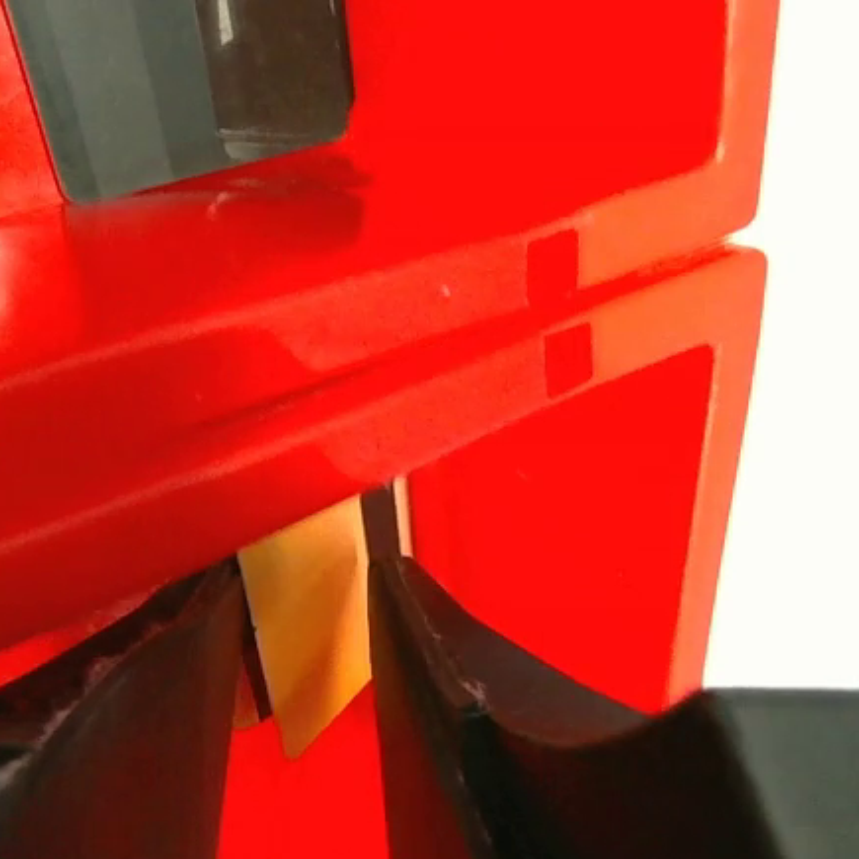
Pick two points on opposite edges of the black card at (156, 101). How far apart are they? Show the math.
Actual span ≈ 5.4 cm
Opposite edges: (36, 101), (350, 101)
Span in pixels = 350 - 36 = 314 px
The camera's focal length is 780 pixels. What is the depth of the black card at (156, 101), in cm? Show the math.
Depth = focal length * actual span / span in pixels = 780 * 5.4 / 314 = 13.4 cm
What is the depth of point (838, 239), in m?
0.242
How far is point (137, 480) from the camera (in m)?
0.067
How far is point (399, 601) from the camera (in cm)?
11.2
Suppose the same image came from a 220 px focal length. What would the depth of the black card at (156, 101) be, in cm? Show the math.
Depth = focal length * actual span / span in pixels = 220 * 5.4 / 314 = 3.8 cm
